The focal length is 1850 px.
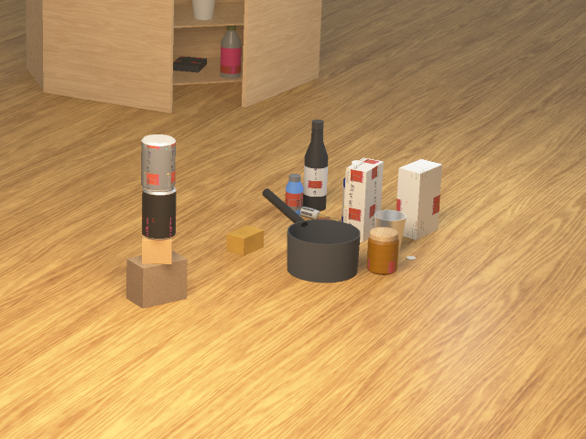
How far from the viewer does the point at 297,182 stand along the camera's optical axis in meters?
4.632

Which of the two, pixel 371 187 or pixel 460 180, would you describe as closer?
pixel 371 187

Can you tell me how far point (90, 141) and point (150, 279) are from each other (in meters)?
1.230

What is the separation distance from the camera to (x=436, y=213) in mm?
4570

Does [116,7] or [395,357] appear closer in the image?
[395,357]

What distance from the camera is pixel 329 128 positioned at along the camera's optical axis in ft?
17.671

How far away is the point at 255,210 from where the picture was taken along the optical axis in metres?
4.681

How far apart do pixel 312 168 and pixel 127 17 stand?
1.048 meters

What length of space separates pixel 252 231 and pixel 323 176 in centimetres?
34.7

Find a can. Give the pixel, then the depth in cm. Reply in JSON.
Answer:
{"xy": [157, 163], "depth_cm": 395.5}

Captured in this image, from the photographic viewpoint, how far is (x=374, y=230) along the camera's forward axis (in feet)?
14.090

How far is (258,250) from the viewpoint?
14.486ft

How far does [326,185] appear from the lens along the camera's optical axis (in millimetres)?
4688

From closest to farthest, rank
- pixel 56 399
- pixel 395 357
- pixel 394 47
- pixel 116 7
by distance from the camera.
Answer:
pixel 56 399, pixel 395 357, pixel 116 7, pixel 394 47

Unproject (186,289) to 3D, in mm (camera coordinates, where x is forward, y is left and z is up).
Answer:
(4099, 237, -155)

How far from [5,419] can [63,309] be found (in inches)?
21.72

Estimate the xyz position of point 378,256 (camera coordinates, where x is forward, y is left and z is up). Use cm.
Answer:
(427.0, -19.8, -8.6)

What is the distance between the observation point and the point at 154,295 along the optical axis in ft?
13.293

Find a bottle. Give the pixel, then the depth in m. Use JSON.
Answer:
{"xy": [294, 193], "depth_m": 4.633}
